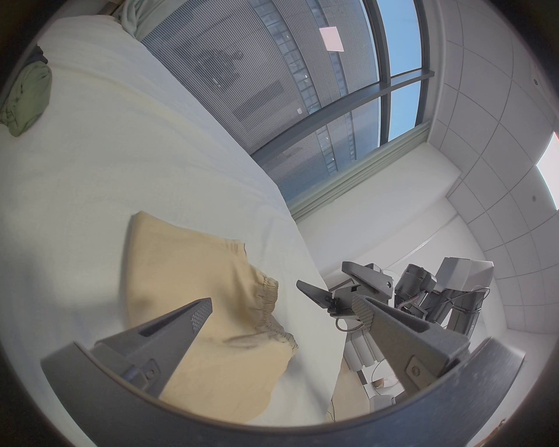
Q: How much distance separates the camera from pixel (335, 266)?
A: Around 202.1 cm
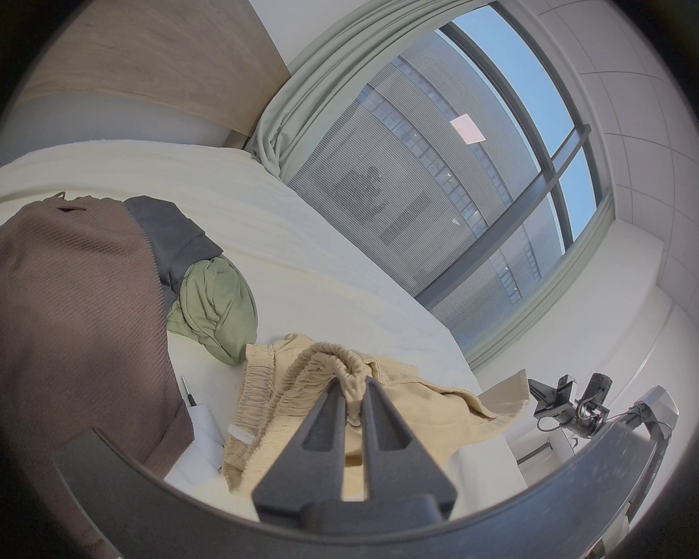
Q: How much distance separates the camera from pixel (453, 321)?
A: Around 150.6 cm
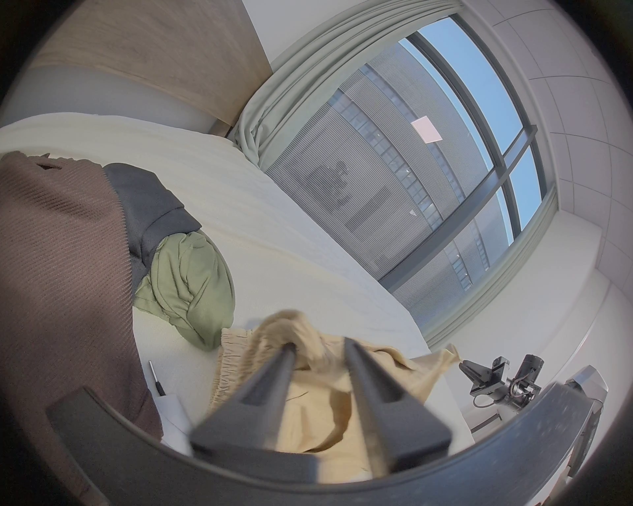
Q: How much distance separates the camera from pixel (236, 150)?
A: Around 75.1 cm
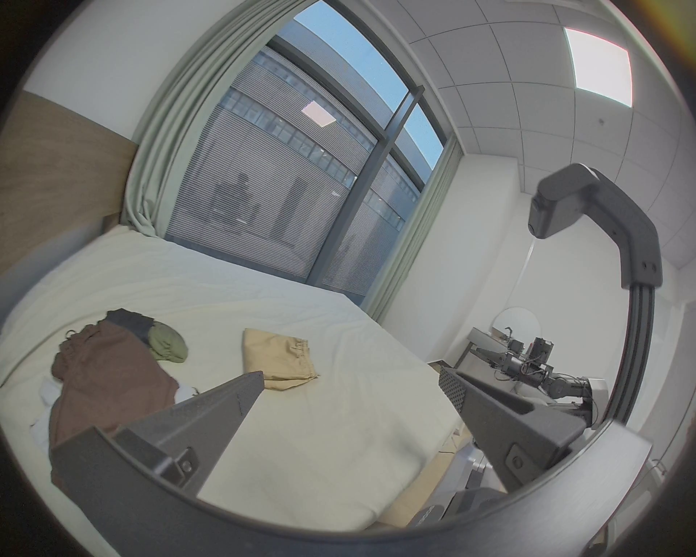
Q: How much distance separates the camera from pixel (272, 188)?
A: Around 128.8 cm
